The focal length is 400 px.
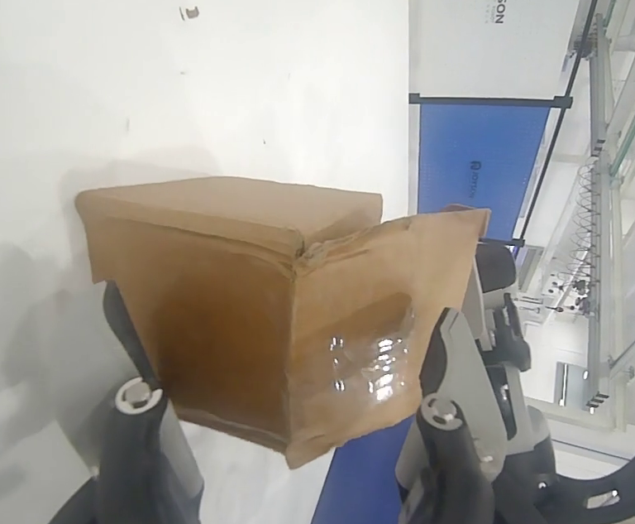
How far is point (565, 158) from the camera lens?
5.888 meters

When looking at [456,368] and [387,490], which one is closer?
[456,368]

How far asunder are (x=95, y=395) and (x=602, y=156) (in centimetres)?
718.9

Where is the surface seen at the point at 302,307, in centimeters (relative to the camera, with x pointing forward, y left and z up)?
(10.2, 0.4, -1.2)

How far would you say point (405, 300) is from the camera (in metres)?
0.129

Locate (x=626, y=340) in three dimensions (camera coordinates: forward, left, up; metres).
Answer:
(5.656, -4.497, -1.124)

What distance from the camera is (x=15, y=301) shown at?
11.0 cm

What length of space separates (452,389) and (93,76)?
0.142m

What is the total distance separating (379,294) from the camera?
12.0 cm

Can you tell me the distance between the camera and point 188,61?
0.550 feet

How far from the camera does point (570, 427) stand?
18.094 ft

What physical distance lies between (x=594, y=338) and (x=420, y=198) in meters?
4.206

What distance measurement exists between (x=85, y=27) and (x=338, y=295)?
11.1 cm

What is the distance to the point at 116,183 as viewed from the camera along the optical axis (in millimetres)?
140

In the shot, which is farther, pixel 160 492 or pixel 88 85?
pixel 88 85

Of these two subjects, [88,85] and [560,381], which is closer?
[88,85]

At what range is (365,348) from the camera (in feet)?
0.400

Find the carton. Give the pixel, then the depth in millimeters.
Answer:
(235, 310), 107 millimeters
